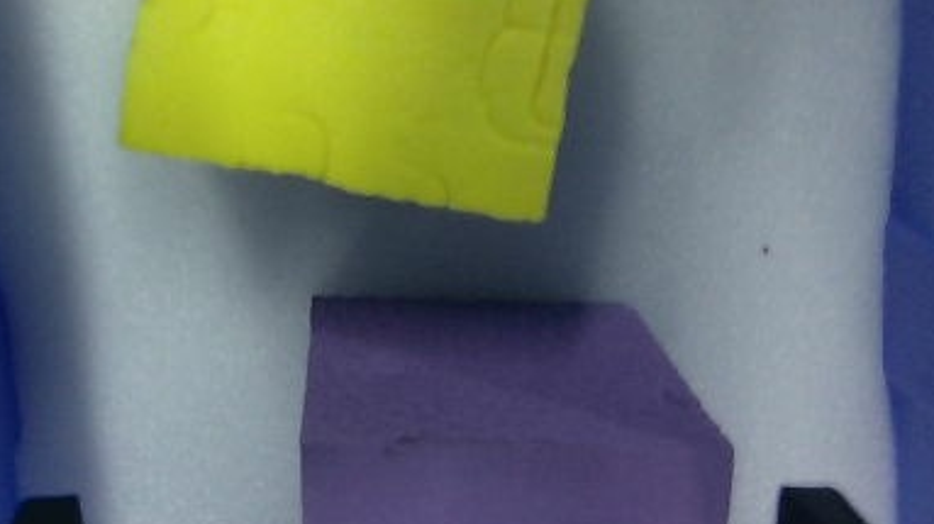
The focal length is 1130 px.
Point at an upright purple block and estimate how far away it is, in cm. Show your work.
Position in the image: (508, 503)
Edge pixels: (303, 498), (727, 498)
Span in the image = 727 - 303 = 424 px
True span ≈ 5.9 cm
Distance = focal length · true span / span in the image = 1130 · 5.9 / 424 = 15.7 cm
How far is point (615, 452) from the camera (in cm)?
15.8
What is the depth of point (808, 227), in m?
0.21
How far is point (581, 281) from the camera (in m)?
0.22
